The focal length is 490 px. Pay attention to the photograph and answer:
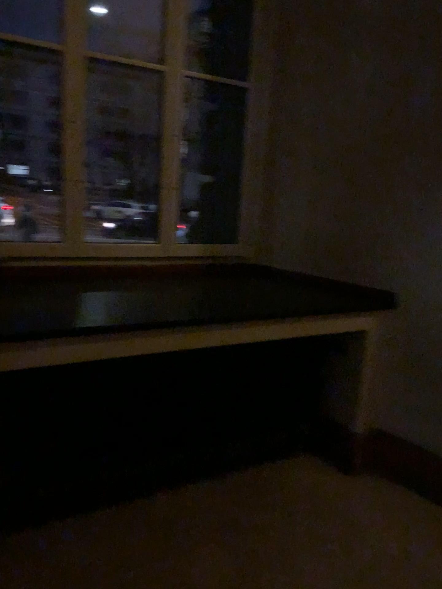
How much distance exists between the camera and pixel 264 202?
9.95ft

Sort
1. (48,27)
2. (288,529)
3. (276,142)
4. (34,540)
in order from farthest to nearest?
(276,142) > (48,27) > (288,529) > (34,540)

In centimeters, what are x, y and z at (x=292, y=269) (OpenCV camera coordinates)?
(43, -11, 291)

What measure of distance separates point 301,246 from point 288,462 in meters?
1.20

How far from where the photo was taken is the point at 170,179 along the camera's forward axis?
282cm

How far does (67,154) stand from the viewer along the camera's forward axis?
2.52 meters

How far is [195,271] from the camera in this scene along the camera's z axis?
9.91 ft

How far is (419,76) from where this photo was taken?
225 centimetres

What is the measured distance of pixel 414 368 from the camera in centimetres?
241

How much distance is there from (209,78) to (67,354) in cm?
212

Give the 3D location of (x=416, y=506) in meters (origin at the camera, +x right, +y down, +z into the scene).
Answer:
(0.92, 1.03, 2.30)

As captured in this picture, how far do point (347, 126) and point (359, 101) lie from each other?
13cm

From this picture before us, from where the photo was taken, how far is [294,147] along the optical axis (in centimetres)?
284

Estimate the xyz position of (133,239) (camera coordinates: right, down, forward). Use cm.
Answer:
(-51, -29, 286)

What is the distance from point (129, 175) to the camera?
275cm

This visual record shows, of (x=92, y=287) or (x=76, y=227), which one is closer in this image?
(x=92, y=287)

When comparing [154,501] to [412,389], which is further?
[412,389]

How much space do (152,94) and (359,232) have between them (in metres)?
1.36

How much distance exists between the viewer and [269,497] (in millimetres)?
2287

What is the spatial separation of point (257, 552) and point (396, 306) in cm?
131

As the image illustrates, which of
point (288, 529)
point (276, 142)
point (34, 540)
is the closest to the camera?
point (34, 540)

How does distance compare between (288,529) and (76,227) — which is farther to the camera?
(76,227)

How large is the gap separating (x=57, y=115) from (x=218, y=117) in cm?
105
